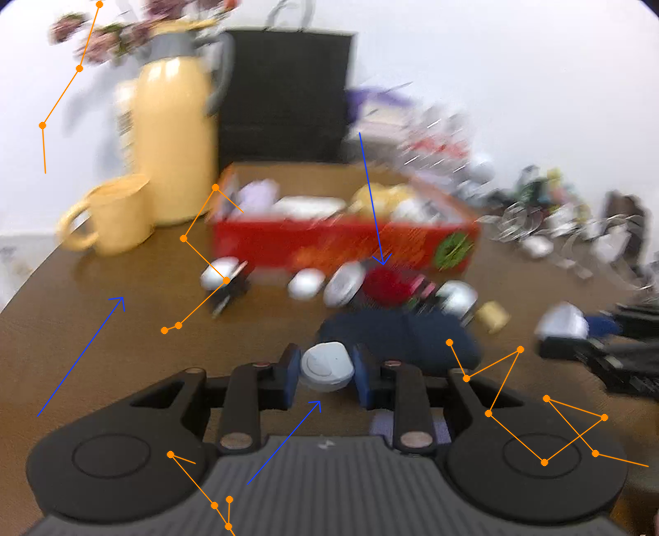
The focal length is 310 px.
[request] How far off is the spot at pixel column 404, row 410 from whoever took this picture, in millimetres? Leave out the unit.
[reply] 72
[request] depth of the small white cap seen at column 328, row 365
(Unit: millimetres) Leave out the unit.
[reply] 136
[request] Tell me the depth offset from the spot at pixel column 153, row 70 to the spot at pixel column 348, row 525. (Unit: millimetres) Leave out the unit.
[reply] -267
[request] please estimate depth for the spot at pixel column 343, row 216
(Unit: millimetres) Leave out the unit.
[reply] 484
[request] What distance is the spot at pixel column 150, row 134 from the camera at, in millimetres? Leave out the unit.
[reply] 340
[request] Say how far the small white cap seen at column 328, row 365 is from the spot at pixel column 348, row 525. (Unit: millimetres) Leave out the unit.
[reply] 99
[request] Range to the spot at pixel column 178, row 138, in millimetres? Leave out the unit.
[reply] 359
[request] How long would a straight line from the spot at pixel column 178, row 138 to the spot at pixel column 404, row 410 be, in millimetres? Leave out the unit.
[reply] 427
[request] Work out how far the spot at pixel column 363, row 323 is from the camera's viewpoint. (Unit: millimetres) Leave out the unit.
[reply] 249
